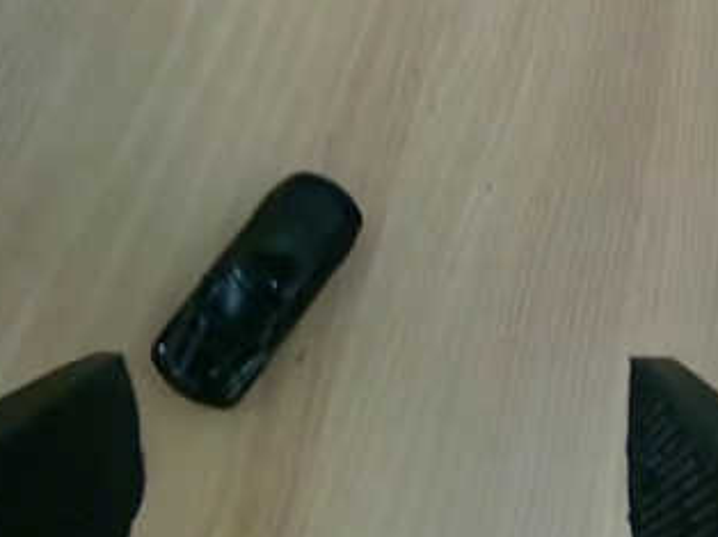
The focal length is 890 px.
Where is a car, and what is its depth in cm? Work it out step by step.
Location: (245, 302)
Edge pixels: (180, 394), (335, 184)
Size in the image = √((335 − 180)² + (394 − 184)²) = 261 px
Actual size ≈ 6.8 cm
Distance from the camera = focal length × actual size ÷ size in the image = 890 × 6.8 ÷ 261 = 23.2 cm
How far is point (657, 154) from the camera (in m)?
0.31
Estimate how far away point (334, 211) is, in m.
0.25
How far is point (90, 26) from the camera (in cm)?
26.3
